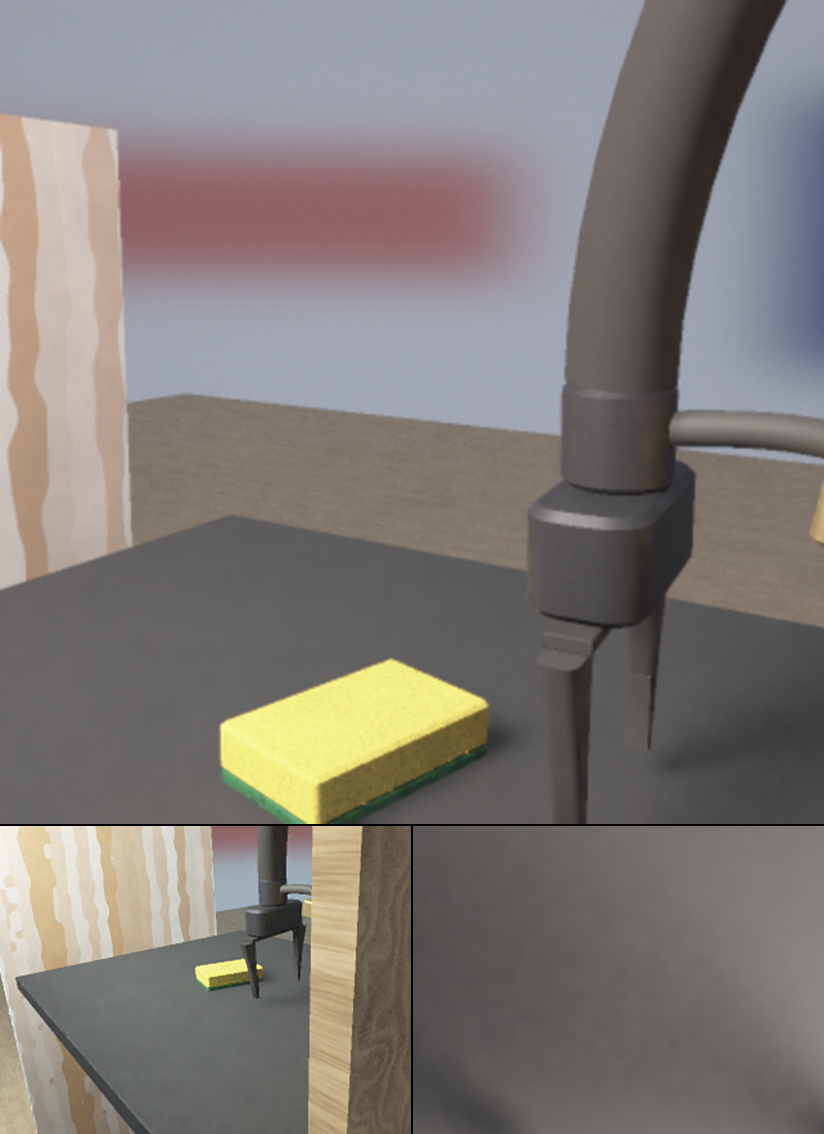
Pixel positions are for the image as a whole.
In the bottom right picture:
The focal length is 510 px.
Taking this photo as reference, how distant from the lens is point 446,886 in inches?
6.19

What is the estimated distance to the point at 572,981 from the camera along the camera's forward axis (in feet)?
0.510

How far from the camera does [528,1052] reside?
164 mm

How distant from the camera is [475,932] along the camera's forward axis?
15.9 cm

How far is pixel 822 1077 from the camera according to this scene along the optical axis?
0.475 feet

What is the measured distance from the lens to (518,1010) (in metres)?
0.162

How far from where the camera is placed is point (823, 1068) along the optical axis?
14.4cm
